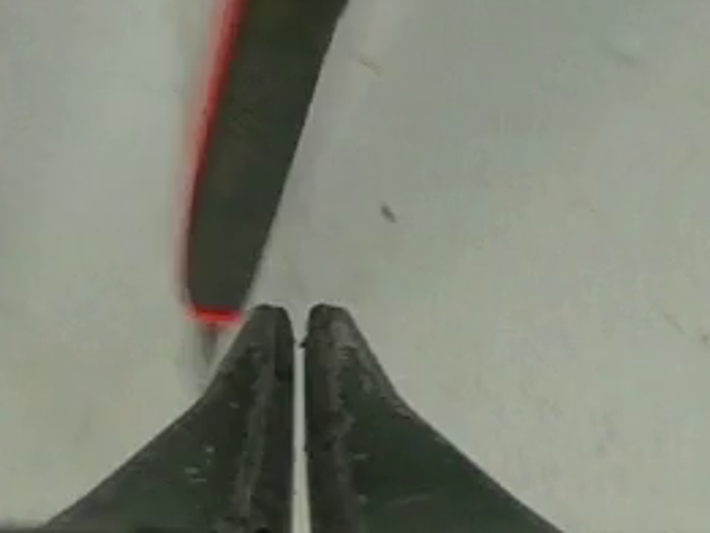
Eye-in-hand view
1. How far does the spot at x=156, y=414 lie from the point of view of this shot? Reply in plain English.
The spot at x=156, y=414 has a depth from the camera of 30cm.
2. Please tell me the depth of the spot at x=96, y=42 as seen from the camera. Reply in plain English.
In camera coordinates, the spot at x=96, y=42 has a depth of 28cm.
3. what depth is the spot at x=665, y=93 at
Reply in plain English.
The camera sees the spot at x=665, y=93 at a depth of 20cm.
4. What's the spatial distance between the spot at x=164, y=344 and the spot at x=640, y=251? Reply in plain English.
The 3D distance between the spot at x=164, y=344 and the spot at x=640, y=251 comes to 13cm.
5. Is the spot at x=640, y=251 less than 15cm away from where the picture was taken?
no
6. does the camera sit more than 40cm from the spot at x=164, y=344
no
